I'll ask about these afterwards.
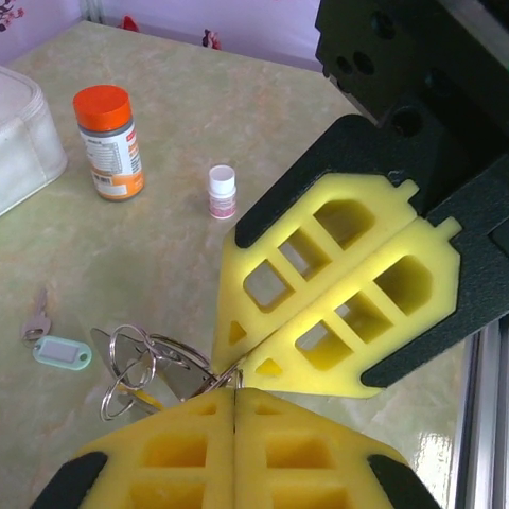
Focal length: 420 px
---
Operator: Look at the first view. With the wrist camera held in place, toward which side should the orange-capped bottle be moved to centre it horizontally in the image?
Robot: right
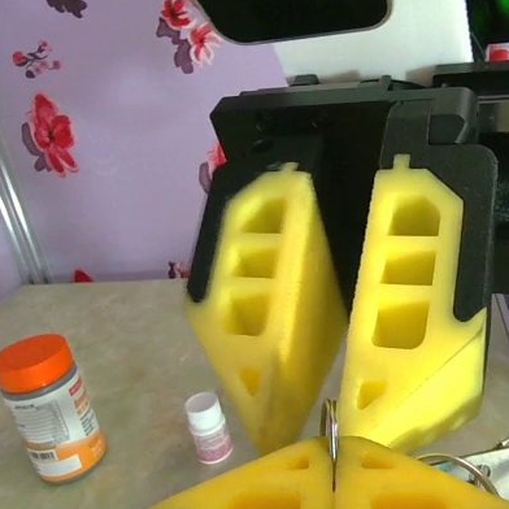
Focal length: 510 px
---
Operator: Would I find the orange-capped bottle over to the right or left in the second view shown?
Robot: left
